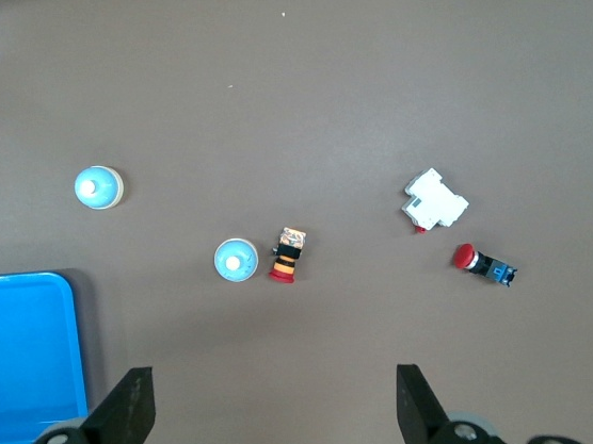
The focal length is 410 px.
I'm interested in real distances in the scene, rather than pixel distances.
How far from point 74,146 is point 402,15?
51.7 centimetres

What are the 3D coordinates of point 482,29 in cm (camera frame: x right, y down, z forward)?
(26.5, -27.5, 58.1)

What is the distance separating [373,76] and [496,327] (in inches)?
16.24

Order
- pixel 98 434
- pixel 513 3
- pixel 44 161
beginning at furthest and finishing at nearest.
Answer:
1. pixel 44 161
2. pixel 513 3
3. pixel 98 434

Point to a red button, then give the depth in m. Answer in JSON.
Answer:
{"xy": [481, 263], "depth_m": 0.569}

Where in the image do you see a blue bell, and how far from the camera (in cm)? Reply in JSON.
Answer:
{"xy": [237, 261], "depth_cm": 57.4}

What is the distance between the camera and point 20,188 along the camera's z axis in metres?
0.623

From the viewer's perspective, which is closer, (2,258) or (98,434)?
(98,434)

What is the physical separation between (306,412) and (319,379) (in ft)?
0.184

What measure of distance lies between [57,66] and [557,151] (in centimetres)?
74.2

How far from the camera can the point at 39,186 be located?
0.622m

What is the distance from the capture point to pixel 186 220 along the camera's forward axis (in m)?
0.616

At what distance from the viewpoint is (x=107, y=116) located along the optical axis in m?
0.611

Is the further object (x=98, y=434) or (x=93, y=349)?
(x=93, y=349)

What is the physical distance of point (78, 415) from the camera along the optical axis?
635mm

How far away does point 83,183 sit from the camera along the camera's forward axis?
22.69 inches

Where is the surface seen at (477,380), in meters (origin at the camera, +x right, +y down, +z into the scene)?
(0.272, 0.240, 0.613)

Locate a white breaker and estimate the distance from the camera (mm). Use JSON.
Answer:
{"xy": [435, 201], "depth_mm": 566}

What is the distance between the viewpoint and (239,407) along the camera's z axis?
631 mm

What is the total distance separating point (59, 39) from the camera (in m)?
0.607
